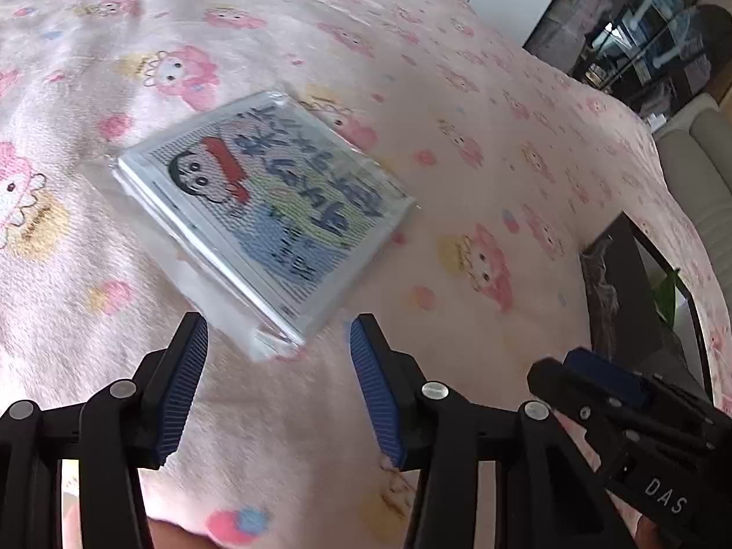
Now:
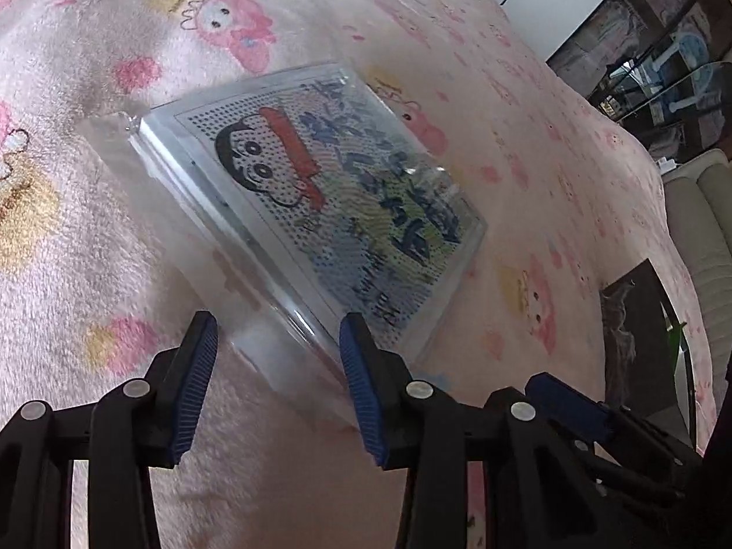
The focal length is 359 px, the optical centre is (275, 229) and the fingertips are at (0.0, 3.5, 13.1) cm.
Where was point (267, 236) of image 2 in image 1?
[204, 223]
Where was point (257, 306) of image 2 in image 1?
[199, 269]
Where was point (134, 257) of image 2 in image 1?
[118, 244]
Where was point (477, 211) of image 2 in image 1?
[406, 190]
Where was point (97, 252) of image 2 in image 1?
[94, 243]
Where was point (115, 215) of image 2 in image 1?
[105, 220]
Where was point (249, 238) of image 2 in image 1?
[191, 226]
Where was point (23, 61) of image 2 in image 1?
[34, 127]
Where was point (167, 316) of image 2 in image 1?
[138, 277]
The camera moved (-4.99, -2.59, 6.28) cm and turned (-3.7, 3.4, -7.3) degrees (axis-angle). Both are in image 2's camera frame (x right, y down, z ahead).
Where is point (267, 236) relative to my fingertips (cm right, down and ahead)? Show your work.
Same point in image 1: (204, 223)
Lens distortion: small
Without the rotation = (204, 223) rotated by (3.7, -3.4, 7.3) degrees = (184, 189)
Shift in x = 184 − 267 = -83 px
Pixels from centre = 184 − 275 = -91 px
Depth = (focal length × move right − pixels from centre × move ahead) / shift = (359 × (-4.99) − (-91) × 6.28) / (-83) = (-1791.41 − (-571.48)) / (-83) = -1219.93 / (-83) = 14.7 cm
Right of the camera = (x − centre x) × depth / focal length = (267 − 275) × 14.7 / 359 = -0.3 cm
Down from the camera = (y − centre y) × depth / focal length = (236 − 229) × 14.7 / 359 = 0.3 cm
From the fingertips = (right, down, depth) − fingertips = (-0.3, 0.3, 14.7) − (0.0, 3.5, 13.1) = (-0.3, -3.2, 1.6) cm
Would closing now pinch that exact spot? no
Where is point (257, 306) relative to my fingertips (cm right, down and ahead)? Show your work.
Same point in image 1: (199, 269)
Lens distortion: small
Without the rotation = (199, 269) rotated by (3.7, -3.4, 7.3) degrees = (174, 235)
Shift in x = 174 − 257 = -83 px
Pixels from centre = 174 − 275 = -101 px
Depth = (focal length × move right − pixels from centre × move ahead) / shift = (359 × (-4.99) − (-101) × 6.28) / (-83) = (-1791.41 − (-634.28)) / (-83) = -1157.13 / (-83) = 13.9 cm
Right of the camera = (x − centre x) × depth / focal length = (257 − 275) × 13.9 / 359 = -0.7 cm
Down from the camera = (y − centre y) × depth / focal length = (306 − 229) × 13.9 / 359 = 3.0 cm
From the fingertips = (right, down, depth) − fingertips = (-0.7, 3.0, 13.9) − (0.0, 3.5, 13.1) = (-0.7, -0.5, 0.8) cm
Would closing now pinch that exact spot? maybe
